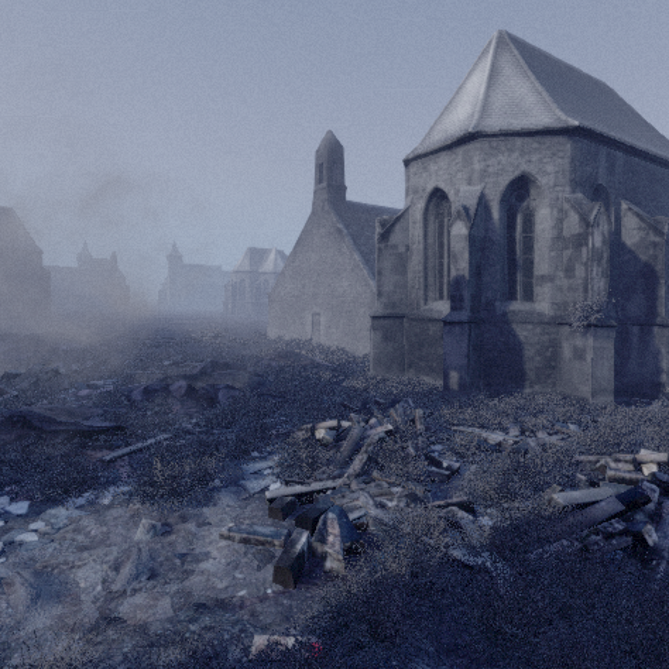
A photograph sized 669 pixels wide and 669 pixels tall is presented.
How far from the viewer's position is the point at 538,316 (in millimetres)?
12419

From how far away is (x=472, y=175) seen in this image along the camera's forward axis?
41.2 ft

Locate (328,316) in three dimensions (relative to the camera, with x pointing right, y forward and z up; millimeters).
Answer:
(-321, 26051, 1143)

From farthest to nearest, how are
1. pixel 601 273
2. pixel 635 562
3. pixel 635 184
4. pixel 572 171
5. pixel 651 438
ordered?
1. pixel 635 184
2. pixel 572 171
3. pixel 601 273
4. pixel 651 438
5. pixel 635 562

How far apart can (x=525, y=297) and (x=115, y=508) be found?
11285 millimetres

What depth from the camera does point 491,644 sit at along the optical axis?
3.68m

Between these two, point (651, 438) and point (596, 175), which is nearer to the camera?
point (651, 438)

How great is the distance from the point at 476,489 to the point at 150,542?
13.4 ft

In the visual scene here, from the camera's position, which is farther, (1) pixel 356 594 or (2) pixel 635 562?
(2) pixel 635 562

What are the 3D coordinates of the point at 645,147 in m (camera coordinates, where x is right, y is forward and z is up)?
(10.44, 14.37, 6.30)

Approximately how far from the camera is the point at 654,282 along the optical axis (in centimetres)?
1280

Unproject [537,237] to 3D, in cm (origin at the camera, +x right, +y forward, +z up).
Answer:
(582, 1260, 282)

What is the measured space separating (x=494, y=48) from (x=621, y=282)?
8721 millimetres

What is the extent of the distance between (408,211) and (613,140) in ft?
20.6

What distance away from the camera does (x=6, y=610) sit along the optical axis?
417 cm

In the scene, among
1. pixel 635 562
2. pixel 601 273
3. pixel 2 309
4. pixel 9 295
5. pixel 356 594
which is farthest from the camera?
pixel 9 295

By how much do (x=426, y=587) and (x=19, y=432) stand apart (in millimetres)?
6910

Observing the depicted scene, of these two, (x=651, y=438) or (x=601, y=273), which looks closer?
(x=651, y=438)

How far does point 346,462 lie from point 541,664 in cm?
403

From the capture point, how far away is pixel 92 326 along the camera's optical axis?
41396 millimetres

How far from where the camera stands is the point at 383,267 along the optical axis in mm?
14787

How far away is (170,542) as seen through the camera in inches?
208

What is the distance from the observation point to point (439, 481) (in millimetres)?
7152
